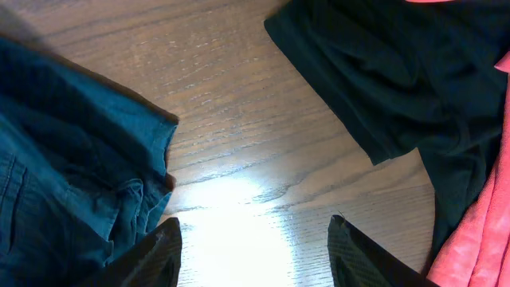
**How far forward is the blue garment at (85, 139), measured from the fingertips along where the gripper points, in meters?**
approximately 0.147 meters

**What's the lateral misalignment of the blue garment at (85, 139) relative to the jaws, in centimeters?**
15.8 centimeters to the left

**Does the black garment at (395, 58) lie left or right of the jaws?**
right

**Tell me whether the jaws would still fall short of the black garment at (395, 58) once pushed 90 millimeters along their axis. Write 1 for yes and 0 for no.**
1

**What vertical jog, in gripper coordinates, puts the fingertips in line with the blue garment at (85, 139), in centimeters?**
2.7 centimeters down

